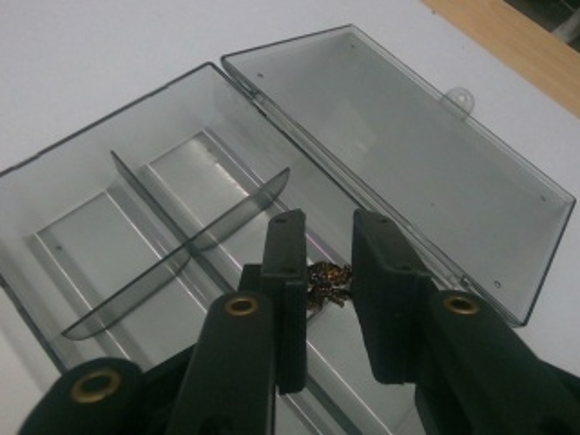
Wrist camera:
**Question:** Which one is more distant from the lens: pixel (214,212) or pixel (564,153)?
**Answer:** pixel (564,153)

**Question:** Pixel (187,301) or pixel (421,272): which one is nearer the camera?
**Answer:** pixel (421,272)

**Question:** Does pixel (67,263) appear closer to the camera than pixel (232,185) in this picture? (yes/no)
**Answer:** yes

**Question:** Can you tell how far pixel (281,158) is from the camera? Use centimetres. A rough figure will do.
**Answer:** around 19 cm

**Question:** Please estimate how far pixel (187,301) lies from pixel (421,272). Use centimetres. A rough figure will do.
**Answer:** around 13 cm

